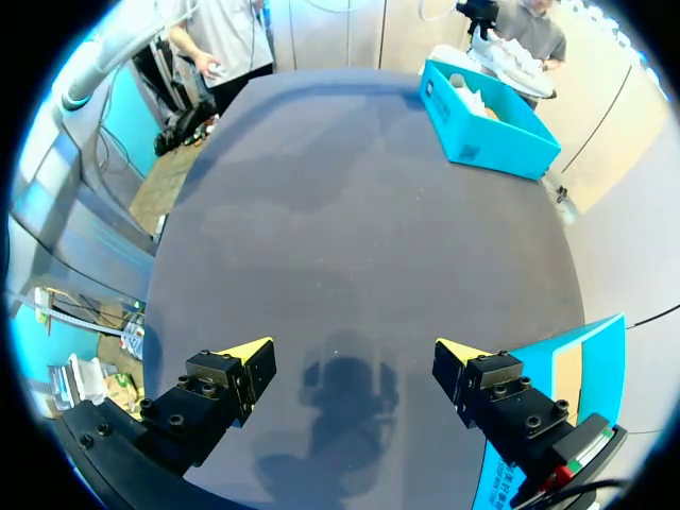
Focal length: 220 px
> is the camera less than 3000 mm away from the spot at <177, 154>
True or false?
True.
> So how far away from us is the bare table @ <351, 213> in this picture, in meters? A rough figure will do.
0.38 m.
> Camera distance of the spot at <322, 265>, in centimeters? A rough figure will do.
34 cm.
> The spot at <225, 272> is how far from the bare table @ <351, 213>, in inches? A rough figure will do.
9 in.
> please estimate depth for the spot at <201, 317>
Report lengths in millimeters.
304 mm.
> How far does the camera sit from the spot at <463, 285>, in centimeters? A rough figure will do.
34 cm.
